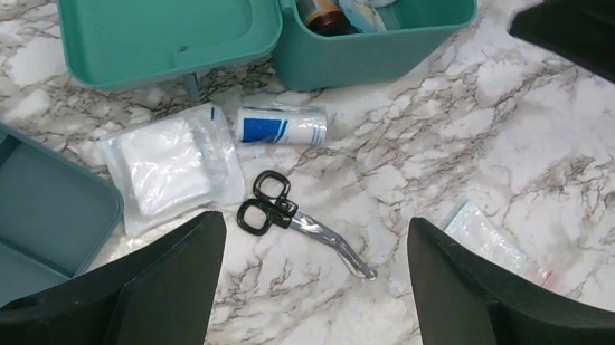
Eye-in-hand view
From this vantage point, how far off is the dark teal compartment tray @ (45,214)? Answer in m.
around 0.359 m
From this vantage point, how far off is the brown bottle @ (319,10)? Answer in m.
around 0.397 m
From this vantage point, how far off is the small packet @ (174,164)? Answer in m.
around 0.375 m
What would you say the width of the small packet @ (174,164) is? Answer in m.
around 0.102 m
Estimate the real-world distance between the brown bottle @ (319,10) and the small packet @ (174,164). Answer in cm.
around 18.8 cm
